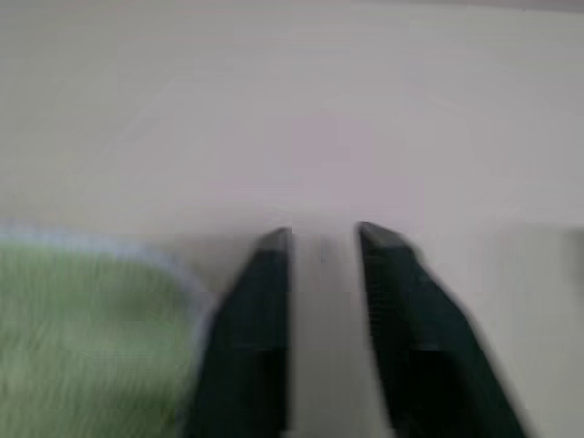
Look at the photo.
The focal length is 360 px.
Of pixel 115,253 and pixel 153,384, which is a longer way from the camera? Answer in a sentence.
That's pixel 115,253.

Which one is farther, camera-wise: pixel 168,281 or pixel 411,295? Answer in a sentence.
Pixel 168,281 is the more distant one.

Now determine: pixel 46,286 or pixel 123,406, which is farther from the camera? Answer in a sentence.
The more distant is pixel 46,286.

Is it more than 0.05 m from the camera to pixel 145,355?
yes

